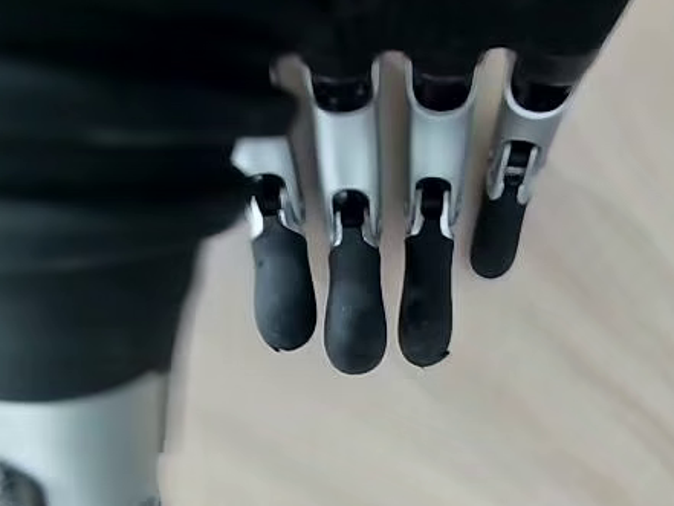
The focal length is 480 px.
> How far does the camera sit from the surface at (544, 8)? (in cm) Leave out the unit.
7.4
> I need to know if the surface at (576, 54) is closer than 17 centimetres to the camera. Yes or no?
yes
> camera to the surface at (350, 40) distance pls
(in cm) Leave out the unit.
7.5
